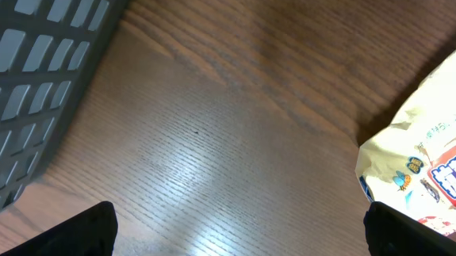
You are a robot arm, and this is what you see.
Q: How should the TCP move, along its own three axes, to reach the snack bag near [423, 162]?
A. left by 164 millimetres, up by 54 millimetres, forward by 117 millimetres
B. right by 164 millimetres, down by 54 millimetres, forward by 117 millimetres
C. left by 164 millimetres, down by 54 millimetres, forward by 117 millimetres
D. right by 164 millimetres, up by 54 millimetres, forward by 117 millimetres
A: B
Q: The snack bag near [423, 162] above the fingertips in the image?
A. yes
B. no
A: A
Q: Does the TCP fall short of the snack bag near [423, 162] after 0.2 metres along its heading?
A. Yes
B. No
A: B
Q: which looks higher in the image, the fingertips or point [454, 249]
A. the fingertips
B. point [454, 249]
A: A
